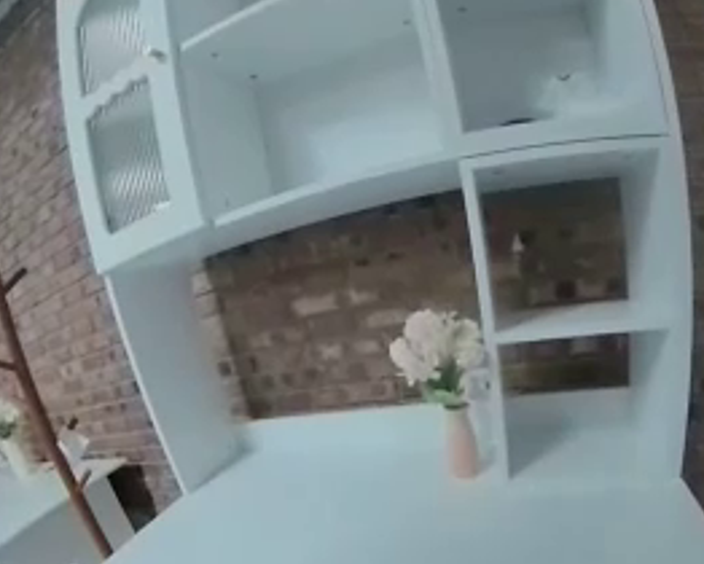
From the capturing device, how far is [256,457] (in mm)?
937

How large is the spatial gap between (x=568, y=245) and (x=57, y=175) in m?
1.495

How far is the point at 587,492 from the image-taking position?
1.611 feet

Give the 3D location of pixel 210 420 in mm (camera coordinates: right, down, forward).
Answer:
(-354, 319, 944)

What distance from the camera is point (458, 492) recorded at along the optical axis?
580 mm

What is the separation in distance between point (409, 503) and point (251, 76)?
34.58 inches

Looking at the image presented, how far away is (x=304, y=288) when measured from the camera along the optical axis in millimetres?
999

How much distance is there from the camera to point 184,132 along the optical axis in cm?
68.9

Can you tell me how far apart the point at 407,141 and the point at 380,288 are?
314mm

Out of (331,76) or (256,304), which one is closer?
(331,76)

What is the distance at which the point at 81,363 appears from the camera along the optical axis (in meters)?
1.327

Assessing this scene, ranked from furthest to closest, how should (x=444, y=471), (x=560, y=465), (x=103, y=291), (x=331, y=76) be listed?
(x=103, y=291), (x=331, y=76), (x=444, y=471), (x=560, y=465)

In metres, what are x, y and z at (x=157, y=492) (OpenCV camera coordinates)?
(-0.732, 0.704, 1.275)

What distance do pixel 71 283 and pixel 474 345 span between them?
1338 millimetres

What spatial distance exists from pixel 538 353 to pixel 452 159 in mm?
479

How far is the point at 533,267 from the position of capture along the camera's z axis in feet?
2.685

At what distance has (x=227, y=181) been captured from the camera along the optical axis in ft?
2.519

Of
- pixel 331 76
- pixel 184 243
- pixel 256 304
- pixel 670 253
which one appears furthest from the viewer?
pixel 256 304

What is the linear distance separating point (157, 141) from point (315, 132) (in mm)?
307

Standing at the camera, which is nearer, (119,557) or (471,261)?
(119,557)

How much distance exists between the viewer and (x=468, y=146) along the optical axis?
0.555m

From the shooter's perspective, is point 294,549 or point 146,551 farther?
point 146,551

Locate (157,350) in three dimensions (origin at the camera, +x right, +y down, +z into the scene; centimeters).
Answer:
(-42.7, 12.8, 86.2)
